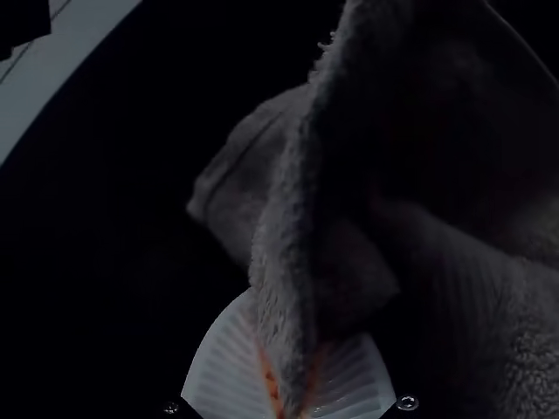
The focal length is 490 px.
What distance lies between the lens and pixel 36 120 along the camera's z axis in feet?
1.300

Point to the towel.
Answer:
(288, 235)
